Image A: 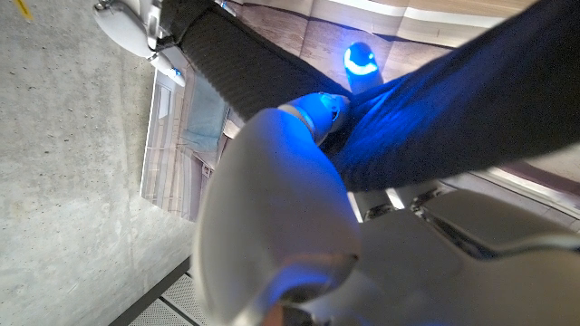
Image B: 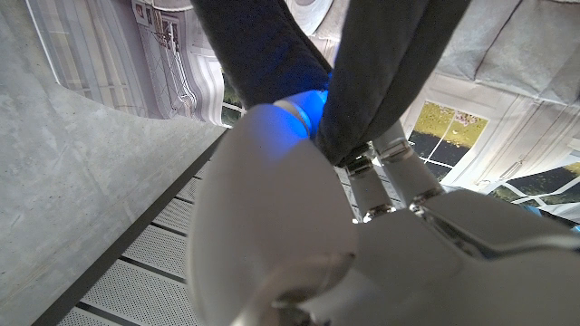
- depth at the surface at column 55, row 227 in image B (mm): 770
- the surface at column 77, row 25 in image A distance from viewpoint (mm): 599
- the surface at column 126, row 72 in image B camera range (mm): 669
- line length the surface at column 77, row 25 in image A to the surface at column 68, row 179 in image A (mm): 465
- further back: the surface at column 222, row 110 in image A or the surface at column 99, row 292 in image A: surface at column 99, row 292 in image A
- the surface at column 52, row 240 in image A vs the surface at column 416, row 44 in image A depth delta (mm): 272
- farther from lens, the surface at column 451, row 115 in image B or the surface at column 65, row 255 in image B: surface at column 65, row 255 in image B
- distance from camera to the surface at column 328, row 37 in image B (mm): 501
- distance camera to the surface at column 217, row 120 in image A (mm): 749
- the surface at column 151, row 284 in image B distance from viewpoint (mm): 933
